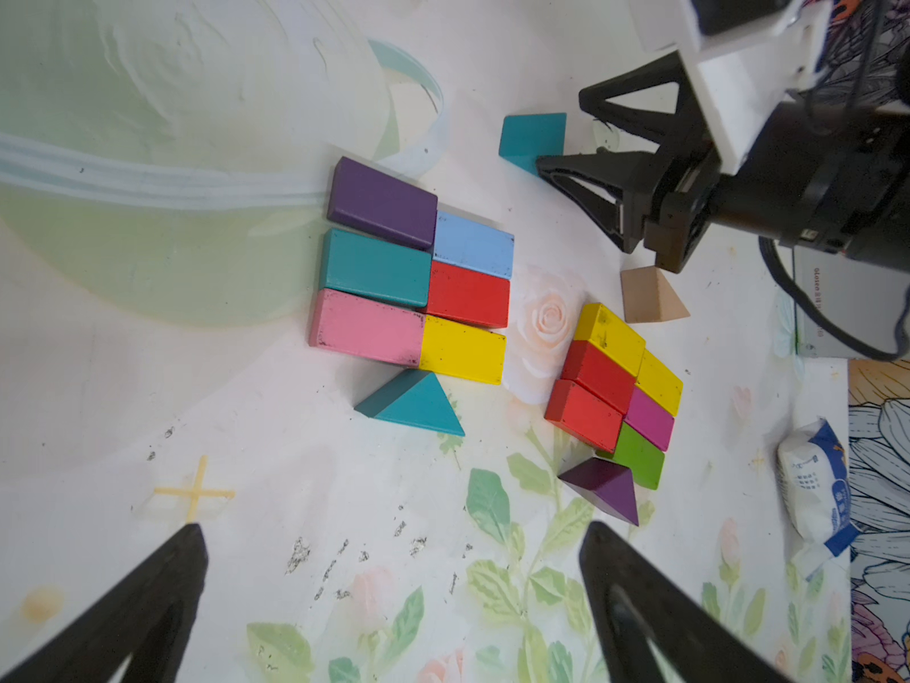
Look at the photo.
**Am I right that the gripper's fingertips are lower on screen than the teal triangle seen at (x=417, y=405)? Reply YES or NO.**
YES.

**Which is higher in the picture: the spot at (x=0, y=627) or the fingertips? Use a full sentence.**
In the picture, the fingertips appear higher than the spot at (x=0, y=627).

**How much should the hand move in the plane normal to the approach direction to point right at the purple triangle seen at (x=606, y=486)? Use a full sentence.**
The alignment correction needed for the purple triangle seen at (x=606, y=486) in the gripper's frame is 5.6 inches to the right and 4.6 inches down.

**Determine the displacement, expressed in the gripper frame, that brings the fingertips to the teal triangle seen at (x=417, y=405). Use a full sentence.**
The TCP reaches the teal triangle seen at (x=417, y=405) after a tool-frame translation of 0.4 inches to the right, 1.3 inches down and 3.8 inches forward.

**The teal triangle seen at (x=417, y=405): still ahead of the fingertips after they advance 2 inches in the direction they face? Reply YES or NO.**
YES.

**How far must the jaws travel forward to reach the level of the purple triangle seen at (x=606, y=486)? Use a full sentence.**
For the fingertips to be even with the purple triangle seen at (x=606, y=486), the arm must advance 4.9 inches.

